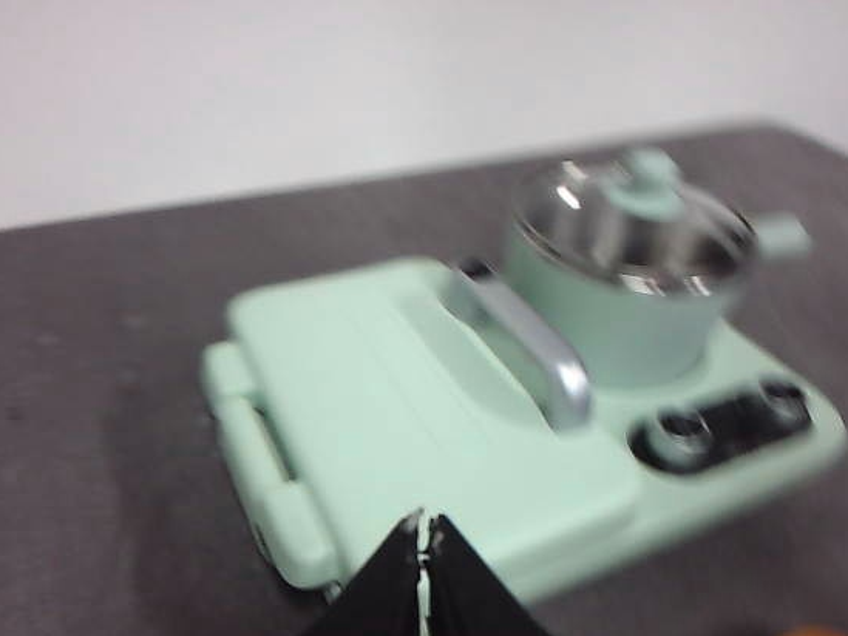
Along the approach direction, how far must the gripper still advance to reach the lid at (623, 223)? Approx. 14.2 inches.
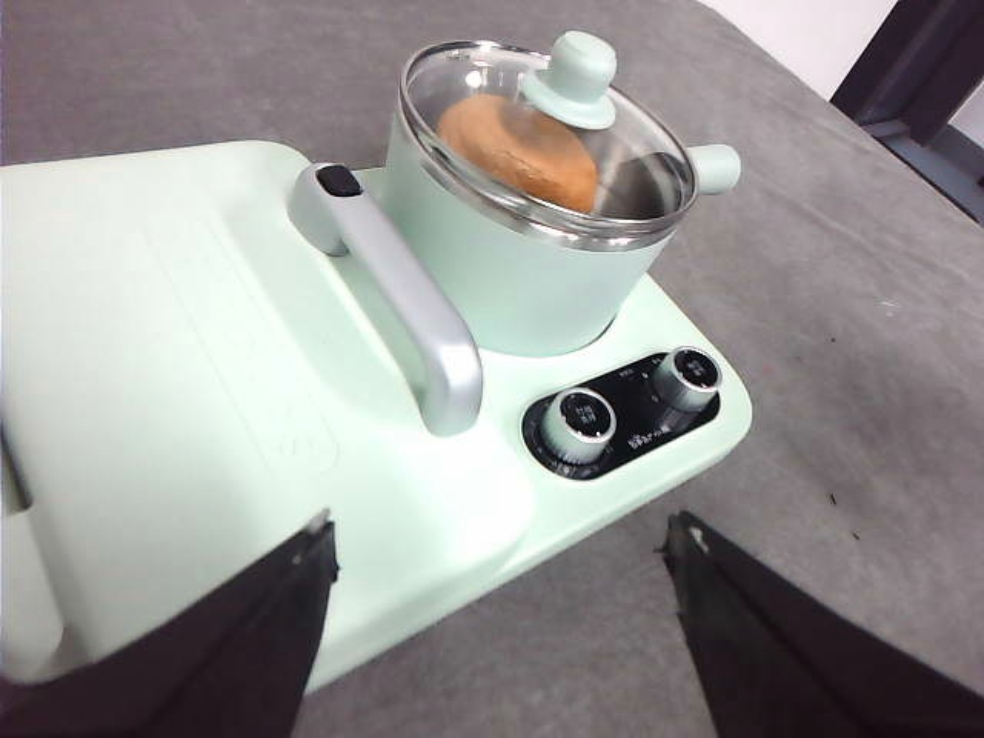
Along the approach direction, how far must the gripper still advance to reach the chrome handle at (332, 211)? Approx. 8.0 inches.
